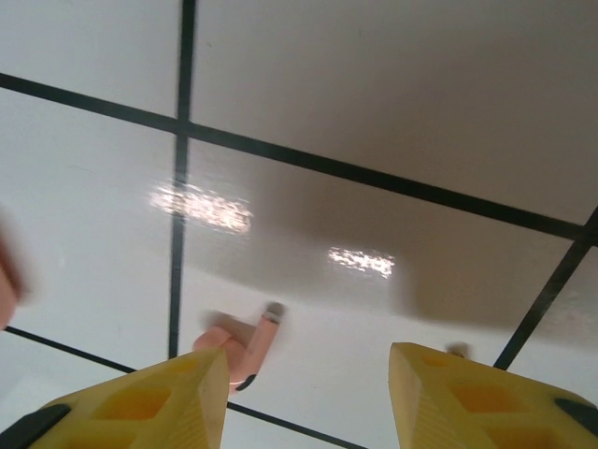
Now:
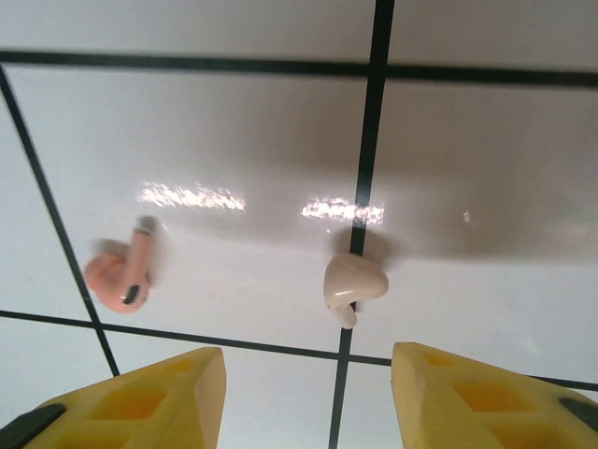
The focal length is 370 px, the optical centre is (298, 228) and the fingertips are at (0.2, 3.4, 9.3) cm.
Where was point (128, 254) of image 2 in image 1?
[251, 339]
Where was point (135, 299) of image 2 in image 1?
[246, 386]
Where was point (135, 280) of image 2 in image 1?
[254, 369]
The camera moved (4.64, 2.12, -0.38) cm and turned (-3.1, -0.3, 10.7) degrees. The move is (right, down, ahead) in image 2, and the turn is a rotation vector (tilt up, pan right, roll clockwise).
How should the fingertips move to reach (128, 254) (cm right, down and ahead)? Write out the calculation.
Match in image 1: (251, 339)
Lens distortion: small
With the camera's turn undone = (251, 339) rotated by (3.1, 0.3, -10.7) degrees = (273, 324)
Shift in x = 273 - 128 = 145 px
Pixels from centre = 273 - 298 = -25 px
Depth = (focal length * move right - pixels from centre * move ahead) / shift = (370 * 4.64 - (-25) * (-0.38)) / 145 = (1716.8 - 9.5) / 145 = 1707.3 / 145 = 11.8 cm
Right of the camera = (x - centre x) * depth / focal length = (128 - 298) * 11.8 / 370 = -5.4 cm
Down from the camera = (y - centre y) * depth / focal length = (254 - 228) * 11.8 / 370 = 0.8 cm
From the fingertips = (right, down, depth) - fingertips = (-5.4, 0.8, 11.8) - (0.2, 3.4, 9.3) = (-5.6, -2.6, 2.5) cm
Between the fingers? no
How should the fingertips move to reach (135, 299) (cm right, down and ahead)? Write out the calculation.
Match in image 1: (246, 386)
Lens distortion: small
With the camera's turn undone = (246, 386) rotated by (3.1, 0.3, -10.7) degrees = (277, 369)
Shift in x = 277 - 135 = 142 px
Pixels from centre = 277 - 298 = -21 px
Depth = (focal length * move right - pixels from centre * move ahead) / shift = (370 * 4.64 - (-21) * (-0.38)) / 142 = (1716.8 - 7.98) / 142 = 1708.82 / 142 = 12.0 cm
Right of the camera = (x - centre x) * depth / focal length = (135 - 298) * 12.0 / 370 = -5.3 cm
Down from the camera = (y - centre y) * depth / focal length = (299 - 228) * 12.0 / 370 = 2.3 cm
From the fingertips = (right, down, depth) - fingertips = (-5.3, 2.3, 12.0) - (0.2, 3.4, 9.3) = (-5.5, -1.1, 2.7) cm
Between the fingers? no
